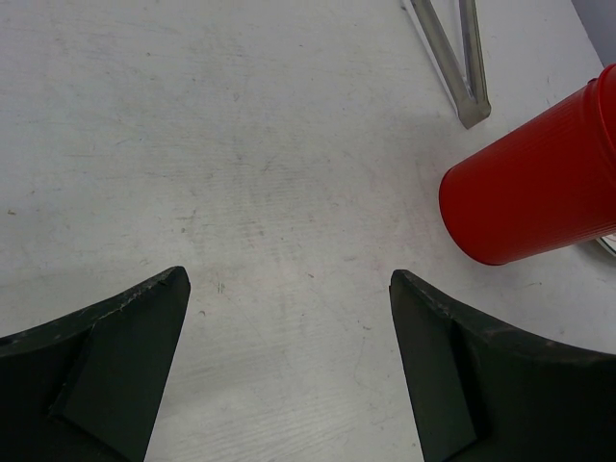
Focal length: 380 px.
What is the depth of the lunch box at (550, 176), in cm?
27.3
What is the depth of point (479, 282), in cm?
33.9
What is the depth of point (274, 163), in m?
0.293
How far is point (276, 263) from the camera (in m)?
0.268
